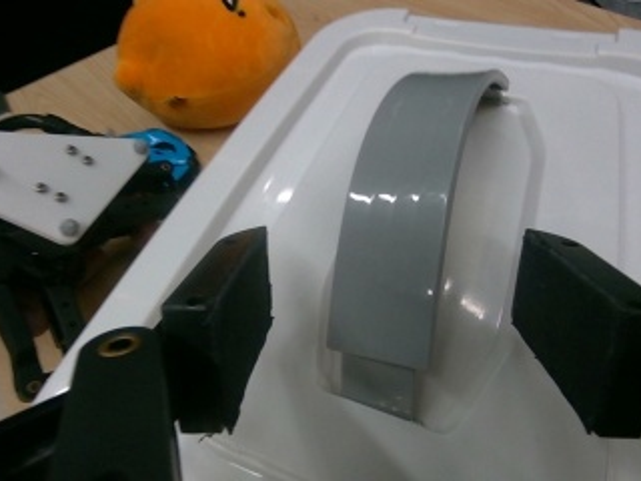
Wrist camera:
(1) What's the distance between the spot at pixel (375, 317) and the handle at pixel (407, 231)? Report lengths in m. Number only.
Solution: 0.022
(2) Work out how far the handle at pixel (407, 231) is from the camera's viewpoint. Report lengths in m. Number only.
Solution: 0.102
(3) How far is the spot at pixel (309, 61) from where the picture was taken? Report lengths in m. Number only.
Solution: 0.217
(4) 0.05 m — is the spot at pixel (375, 317) closer than that to the camera? (Y/N)
Solution: N
(5) If you measured from the camera, how much farther would the spot at pixel (343, 71) be than the spot at pixel (87, 369)? Report lengths in m. Number only.
Solution: 0.154
